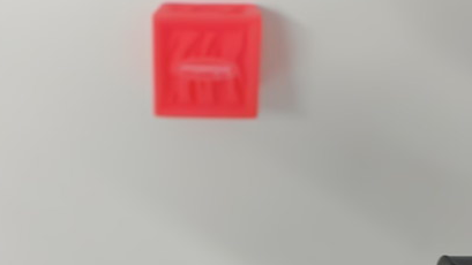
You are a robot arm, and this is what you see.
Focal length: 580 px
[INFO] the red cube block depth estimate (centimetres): 29.2
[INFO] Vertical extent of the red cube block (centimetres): 5.4
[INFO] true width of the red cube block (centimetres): 5.3
